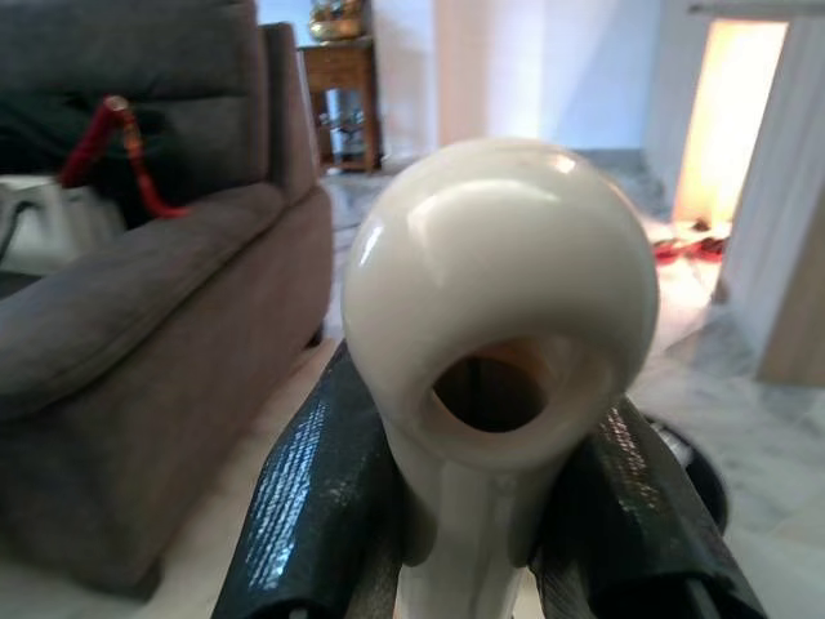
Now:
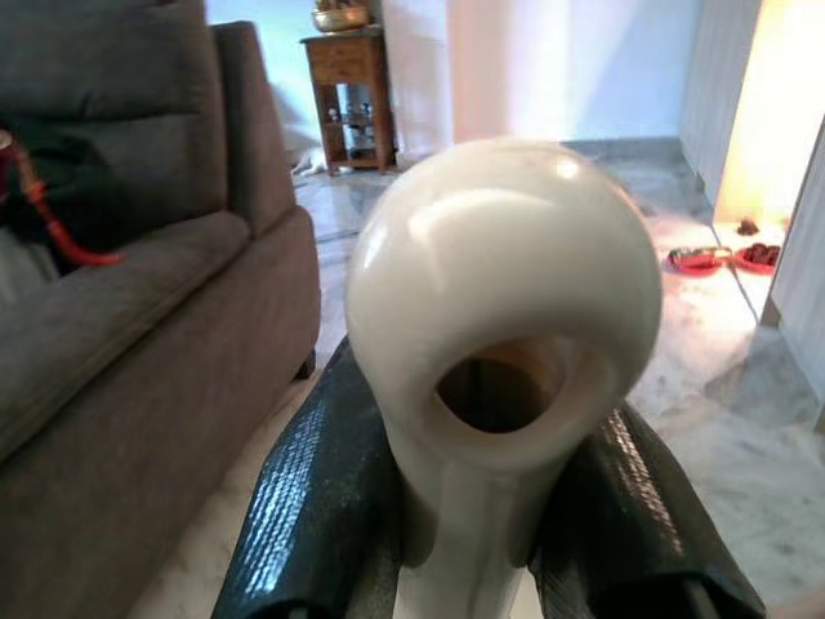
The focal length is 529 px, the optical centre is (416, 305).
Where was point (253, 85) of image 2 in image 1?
[291, 76]
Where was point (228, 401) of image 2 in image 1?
[268, 346]
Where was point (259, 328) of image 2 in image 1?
[292, 285]
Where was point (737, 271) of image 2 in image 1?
[692, 260]
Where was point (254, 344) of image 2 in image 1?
[288, 300]
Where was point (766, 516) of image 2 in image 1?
[716, 441]
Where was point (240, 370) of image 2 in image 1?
[277, 320]
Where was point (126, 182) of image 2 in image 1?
[189, 151]
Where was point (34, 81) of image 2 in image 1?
[109, 64]
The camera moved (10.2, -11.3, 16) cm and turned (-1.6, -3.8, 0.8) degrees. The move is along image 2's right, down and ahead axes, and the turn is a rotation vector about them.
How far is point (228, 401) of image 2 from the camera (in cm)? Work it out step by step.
Match in image 1: (268, 346)
Lens distortion: small
With the camera's turn undone = (268, 346) rotated by (1.6, 3.8, -0.8) degrees = (306, 332)
Shift in x = 306 - 228 = 78 px
Pixels from centre = 306 - 416 = -110 px
Depth = (focal length * move right - pixels from centre * move ahead) / shift = (529 * 10.2 - (-110) * 16) / 78 = (5395.8 - (-1760)) / 78 = 7155.8 / 78 = 91.7 cm
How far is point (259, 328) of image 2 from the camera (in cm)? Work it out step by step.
Match in image 1: (292, 285)
Lens distortion: small
With the camera's turn undone = (292, 285) rotated by (1.6, 3.8, -0.8) degrees = (328, 272)
Shift in x = 328 - 259 = 69 px
Pixels from centre = 328 - 416 = -88 px
Depth = (focal length * move right - pixels from centre * move ahead) / shift = (529 * 10.2 - (-88) * 16) / 69 = (5395.8 - (-1408)) / 69 = 6803.8 / 69 = 98.6 cm
